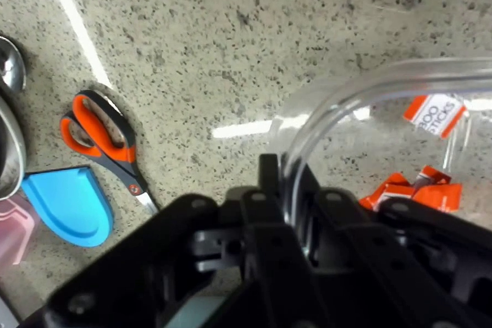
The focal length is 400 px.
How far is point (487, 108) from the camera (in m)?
0.262
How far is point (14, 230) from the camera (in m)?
0.496
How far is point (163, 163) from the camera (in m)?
0.385
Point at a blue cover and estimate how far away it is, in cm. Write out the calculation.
Position in the image: (64, 192)
Endpoints: (52, 171), (92, 246)
Apparent span = √((92 − 52)² + (246 − 171)²) = 85 px
Physical span ≈ 10.0 cm
Distance = focal length × physical span ÷ apparent span = 400 × 10.0 ÷ 85 = 47.1 cm
